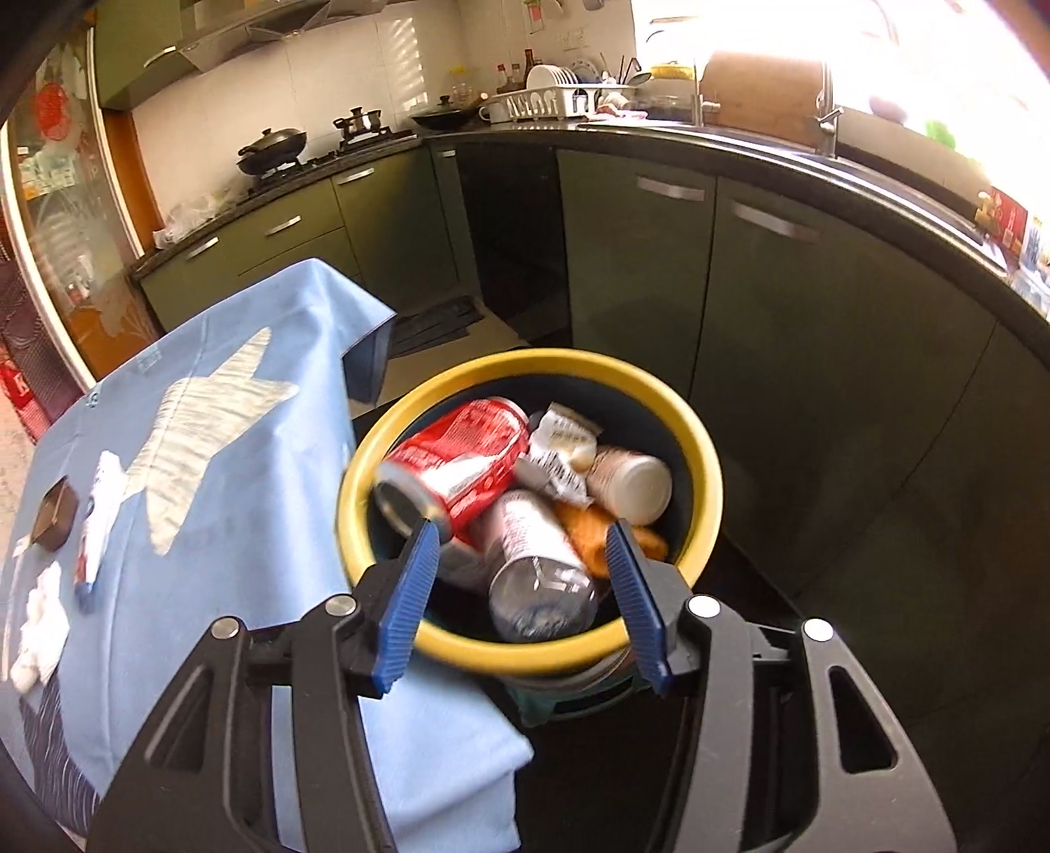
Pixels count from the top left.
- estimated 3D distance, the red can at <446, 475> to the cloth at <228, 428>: 16.6 centimetres
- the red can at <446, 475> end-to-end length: 12.1 centimetres
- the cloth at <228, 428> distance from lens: 23.0 centimetres
